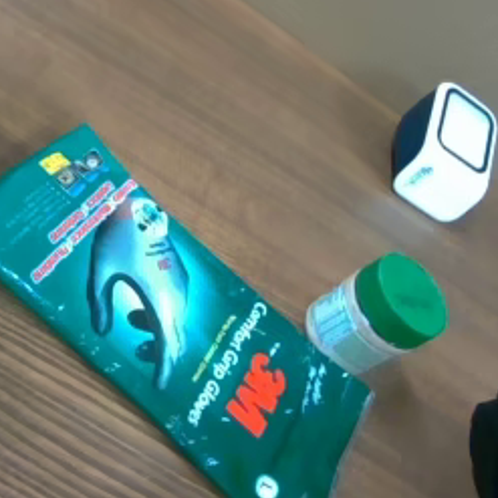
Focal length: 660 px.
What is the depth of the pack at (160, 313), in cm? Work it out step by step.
Real size: about 28.8 cm
Opposite edges: (7, 174), (335, 472)
Size in pixels = sqrt((335 - 7)^2 + (472 - 174)^2) = 443 px
Distance = focal length * real size / size in pixels = 660 * 28.8 / 443 = 42.9 cm
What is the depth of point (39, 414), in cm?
35.8
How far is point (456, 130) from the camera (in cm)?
68.6
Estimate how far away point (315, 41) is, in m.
0.77
